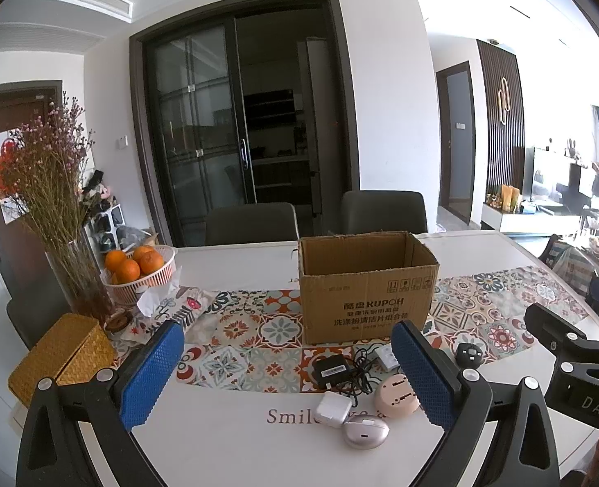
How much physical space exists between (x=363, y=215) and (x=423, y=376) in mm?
979

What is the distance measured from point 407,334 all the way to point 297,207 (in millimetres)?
3590

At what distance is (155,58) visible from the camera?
131.4cm

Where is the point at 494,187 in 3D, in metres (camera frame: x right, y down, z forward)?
(2.275, -0.661, 2.232)

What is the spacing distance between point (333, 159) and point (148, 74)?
5.310 ft

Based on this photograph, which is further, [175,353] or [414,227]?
[414,227]

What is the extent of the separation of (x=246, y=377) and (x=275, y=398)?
6.8 centimetres

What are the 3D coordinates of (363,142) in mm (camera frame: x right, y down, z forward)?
(416, -648, 1488)

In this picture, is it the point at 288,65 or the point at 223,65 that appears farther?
the point at 288,65

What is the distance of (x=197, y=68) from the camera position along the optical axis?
4.549 ft

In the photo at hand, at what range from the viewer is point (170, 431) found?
0.870ft

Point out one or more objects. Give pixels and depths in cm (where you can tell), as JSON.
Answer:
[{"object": "pink round gadget", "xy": [395, 394], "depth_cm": 28.7}, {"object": "tissue pouch", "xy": [176, 312], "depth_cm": 46.0}, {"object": "silver oval case", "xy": [366, 433], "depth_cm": 24.4}, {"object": "woven yellow box", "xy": [63, 355]}, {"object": "open cardboard box", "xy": [366, 288], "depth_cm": 37.8}, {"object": "black round puck", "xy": [469, 355], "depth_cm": 32.4}]

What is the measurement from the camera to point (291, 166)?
3496mm

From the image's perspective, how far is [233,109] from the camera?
4.988 ft

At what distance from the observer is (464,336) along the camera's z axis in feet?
1.291

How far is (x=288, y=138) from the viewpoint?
11.465ft

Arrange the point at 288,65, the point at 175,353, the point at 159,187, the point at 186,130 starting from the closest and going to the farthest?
1. the point at 175,353
2. the point at 186,130
3. the point at 159,187
4. the point at 288,65

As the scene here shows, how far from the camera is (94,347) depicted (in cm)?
33.7
